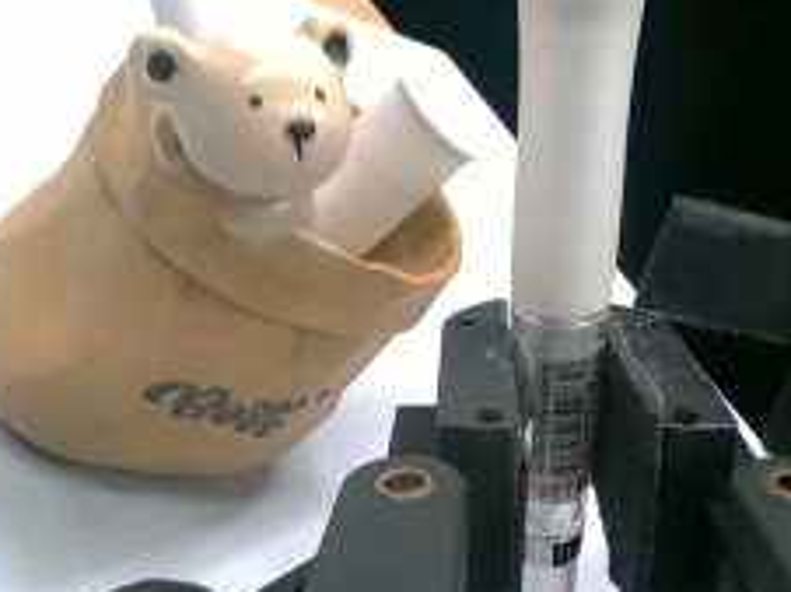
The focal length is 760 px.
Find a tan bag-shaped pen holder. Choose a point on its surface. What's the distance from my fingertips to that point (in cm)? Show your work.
Where the fingertips would meet: pixel (537, 407), depth: about 11.4 cm
Tan bag-shaped pen holder: pixel (176, 341), depth: about 14.1 cm
Ahead = object depth - fingertip depth = 14.1 - 11.4 = 2.7 cm
Right of the fingertips: about -6.5 cm
Down from the fingertips: about -1.0 cm
Total distance = sqrt(ahead^2 + right^2 + down^2) = sqrt(2.7^2 + (-6.5)^2 + (-1.0)^2) = 7.1 cm
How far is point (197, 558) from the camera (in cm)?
17.0
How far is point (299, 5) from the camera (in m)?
0.428
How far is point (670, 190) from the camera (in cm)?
115.5
